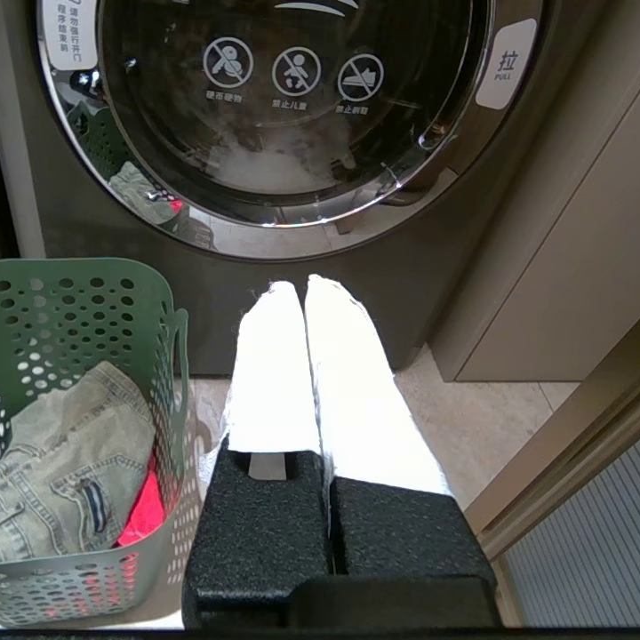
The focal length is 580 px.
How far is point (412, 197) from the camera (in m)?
0.802
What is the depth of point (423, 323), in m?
1.038
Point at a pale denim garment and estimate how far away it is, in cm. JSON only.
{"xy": [68, 472], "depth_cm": 73.9}
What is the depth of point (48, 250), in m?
0.823
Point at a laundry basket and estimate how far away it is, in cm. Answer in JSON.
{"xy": [41, 316], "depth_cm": 82.4}
